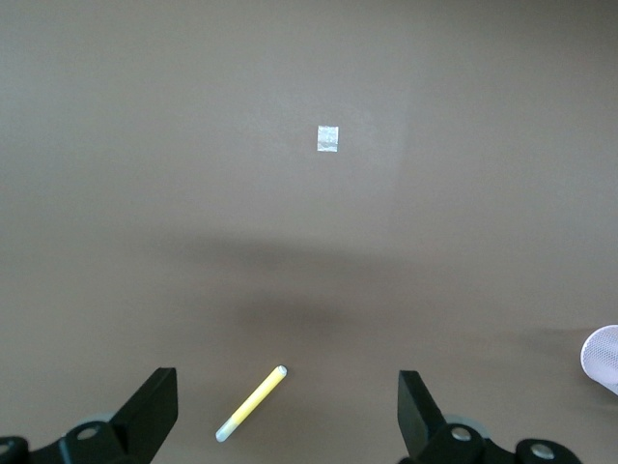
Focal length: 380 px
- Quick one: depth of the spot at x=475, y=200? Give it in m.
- 0.459 m.
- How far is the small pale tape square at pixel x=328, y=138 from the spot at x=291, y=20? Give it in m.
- They're about 0.141 m apart.
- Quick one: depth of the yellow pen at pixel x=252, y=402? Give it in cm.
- About 48.4 cm from the camera.
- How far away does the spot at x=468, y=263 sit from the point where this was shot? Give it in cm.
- About 47.0 cm.
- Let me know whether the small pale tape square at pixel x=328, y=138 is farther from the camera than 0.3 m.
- Yep
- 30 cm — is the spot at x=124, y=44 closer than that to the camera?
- Nope
